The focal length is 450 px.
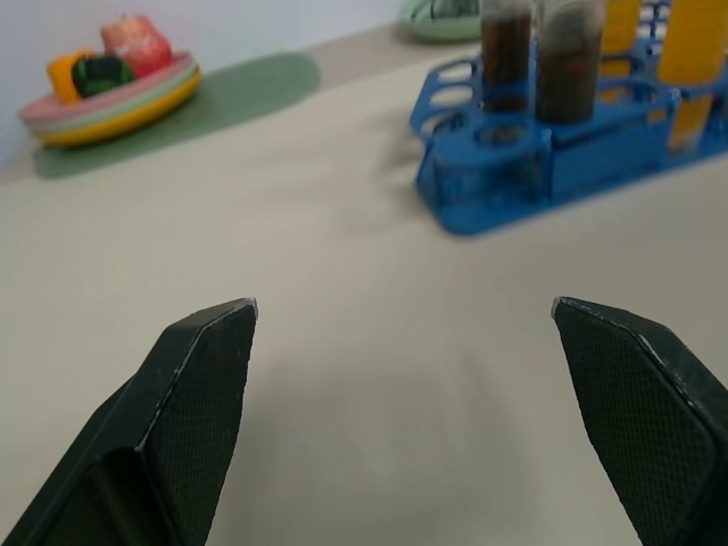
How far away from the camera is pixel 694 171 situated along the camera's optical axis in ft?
0.782

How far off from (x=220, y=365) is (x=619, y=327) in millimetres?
70

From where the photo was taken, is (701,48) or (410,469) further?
(701,48)

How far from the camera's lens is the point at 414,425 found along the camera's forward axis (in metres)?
0.152

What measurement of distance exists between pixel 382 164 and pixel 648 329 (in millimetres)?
235

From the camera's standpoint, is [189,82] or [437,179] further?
[189,82]

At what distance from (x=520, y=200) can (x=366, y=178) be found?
0.097 m

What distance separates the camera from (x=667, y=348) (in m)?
0.071

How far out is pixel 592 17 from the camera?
19.0 cm

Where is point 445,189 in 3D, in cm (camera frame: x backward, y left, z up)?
(-24.7, -4.5, 4.6)

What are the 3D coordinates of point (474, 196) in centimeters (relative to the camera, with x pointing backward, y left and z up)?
(-24.3, -6.0, 4.2)

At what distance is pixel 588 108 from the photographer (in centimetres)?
21.5

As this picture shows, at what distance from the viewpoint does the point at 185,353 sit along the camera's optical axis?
7.0 centimetres

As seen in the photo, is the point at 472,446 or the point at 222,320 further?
the point at 472,446

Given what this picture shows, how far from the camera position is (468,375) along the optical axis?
164mm

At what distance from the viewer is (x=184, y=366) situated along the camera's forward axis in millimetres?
68

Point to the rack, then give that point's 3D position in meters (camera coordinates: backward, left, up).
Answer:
(536, 182), at (-0.232, -0.089, 0.047)
